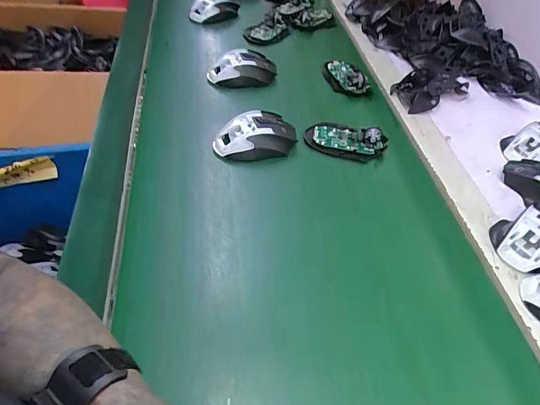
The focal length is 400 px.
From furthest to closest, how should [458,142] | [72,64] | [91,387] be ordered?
[72,64], [458,142], [91,387]

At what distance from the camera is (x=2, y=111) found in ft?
3.108

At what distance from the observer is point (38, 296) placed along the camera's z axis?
296 millimetres

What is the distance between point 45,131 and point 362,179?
78.9 cm

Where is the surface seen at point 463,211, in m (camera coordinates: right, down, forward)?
(0.251, 0.012, 0.517)

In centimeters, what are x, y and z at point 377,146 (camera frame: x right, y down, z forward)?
(15.5, -8.0, 57.5)

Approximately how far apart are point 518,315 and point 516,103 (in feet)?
1.439

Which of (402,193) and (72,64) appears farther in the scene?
(72,64)

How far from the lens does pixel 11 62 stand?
41.40 inches

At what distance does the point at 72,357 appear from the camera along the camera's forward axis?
273 millimetres

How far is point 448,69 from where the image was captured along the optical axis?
0.744m

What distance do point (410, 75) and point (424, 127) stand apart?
4.96 inches

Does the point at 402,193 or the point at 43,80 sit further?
the point at 43,80

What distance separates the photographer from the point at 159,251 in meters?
0.462

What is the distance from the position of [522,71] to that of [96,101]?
854 millimetres

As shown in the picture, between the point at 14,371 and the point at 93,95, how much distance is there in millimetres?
719

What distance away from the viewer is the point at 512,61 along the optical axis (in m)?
0.767

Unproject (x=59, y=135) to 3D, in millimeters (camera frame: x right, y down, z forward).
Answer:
(-501, -159, 953)

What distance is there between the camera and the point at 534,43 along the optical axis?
2.522ft

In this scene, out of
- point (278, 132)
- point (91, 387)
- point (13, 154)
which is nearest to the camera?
point (91, 387)

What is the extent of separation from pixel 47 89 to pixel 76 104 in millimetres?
74

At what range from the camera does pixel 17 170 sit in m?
0.764

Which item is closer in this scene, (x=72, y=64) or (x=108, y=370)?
(x=108, y=370)
